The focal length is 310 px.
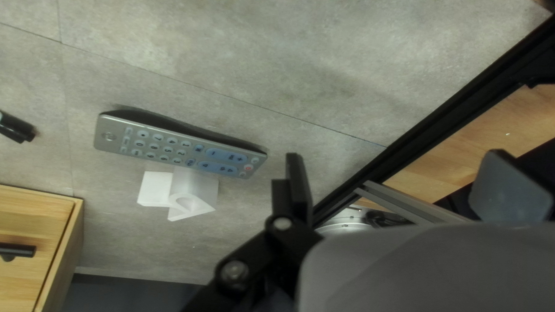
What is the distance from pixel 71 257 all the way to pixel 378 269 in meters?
0.480

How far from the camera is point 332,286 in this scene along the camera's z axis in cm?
7.3

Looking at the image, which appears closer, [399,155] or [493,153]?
[493,153]

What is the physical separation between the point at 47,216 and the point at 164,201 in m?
0.156

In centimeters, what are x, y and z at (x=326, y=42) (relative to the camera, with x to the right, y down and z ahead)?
(3.5, -8.2, 22.9)

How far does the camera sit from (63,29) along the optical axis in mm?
215

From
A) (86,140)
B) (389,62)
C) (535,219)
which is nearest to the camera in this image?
(535,219)

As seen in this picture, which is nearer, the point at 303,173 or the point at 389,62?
the point at 303,173

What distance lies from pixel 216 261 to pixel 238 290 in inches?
22.39

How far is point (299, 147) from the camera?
328 millimetres

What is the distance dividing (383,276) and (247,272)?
0.042m

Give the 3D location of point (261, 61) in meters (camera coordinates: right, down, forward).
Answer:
(-0.013, -0.072, 0.241)

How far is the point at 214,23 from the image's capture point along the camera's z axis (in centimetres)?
21.5

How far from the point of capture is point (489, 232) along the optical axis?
84mm

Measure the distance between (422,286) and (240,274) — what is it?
5.2 cm

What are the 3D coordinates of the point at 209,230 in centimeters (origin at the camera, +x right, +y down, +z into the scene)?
(-10.9, 12.0, 50.0)

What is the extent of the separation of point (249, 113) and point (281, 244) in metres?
0.197

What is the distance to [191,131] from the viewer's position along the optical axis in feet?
0.940

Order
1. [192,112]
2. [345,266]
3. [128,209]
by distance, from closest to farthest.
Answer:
[345,266], [192,112], [128,209]

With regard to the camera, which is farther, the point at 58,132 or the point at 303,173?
the point at 58,132

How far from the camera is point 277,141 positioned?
1.050 ft

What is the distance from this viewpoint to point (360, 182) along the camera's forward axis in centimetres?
36.1

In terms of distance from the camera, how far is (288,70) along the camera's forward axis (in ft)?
0.816
